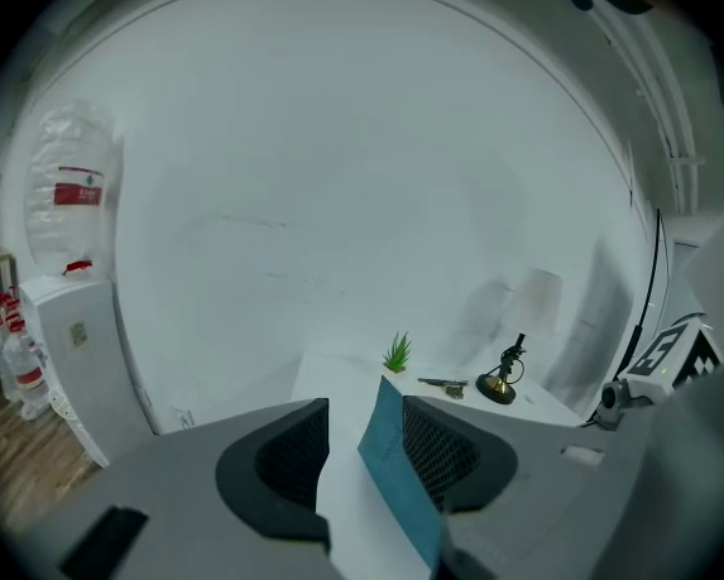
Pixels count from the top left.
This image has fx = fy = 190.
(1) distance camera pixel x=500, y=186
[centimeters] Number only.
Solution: 44
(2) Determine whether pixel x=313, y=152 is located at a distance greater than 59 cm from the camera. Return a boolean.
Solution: False
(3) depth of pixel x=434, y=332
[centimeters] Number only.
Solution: 51
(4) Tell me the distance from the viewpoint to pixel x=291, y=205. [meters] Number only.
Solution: 0.40
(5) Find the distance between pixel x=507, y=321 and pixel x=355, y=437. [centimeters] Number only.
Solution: 47
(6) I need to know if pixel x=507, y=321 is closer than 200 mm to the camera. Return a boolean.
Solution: False
